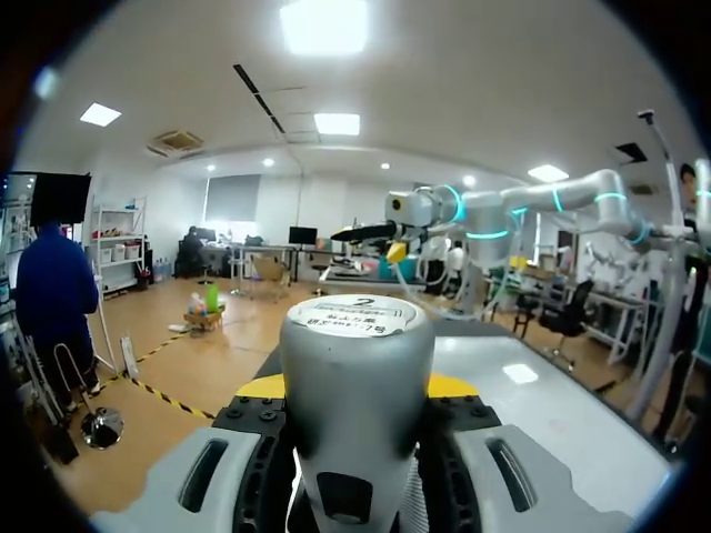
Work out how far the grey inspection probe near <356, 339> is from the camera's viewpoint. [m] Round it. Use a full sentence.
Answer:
The grey inspection probe near <356, 339> sits 0.06 m from the camera.
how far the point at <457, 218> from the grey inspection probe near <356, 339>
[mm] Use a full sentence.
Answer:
The distance separating the point at <457, 218> and the grey inspection probe near <356, 339> is roughly 510 mm.
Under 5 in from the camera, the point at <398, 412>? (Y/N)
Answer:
Y
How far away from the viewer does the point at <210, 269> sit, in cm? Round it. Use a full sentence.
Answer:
In this image, the depth of the point at <210, 269> is roughly 448 cm.
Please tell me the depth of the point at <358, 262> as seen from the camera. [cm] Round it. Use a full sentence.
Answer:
The depth of the point at <358, 262> is 177 cm.
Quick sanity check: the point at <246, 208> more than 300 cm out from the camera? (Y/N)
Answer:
Y
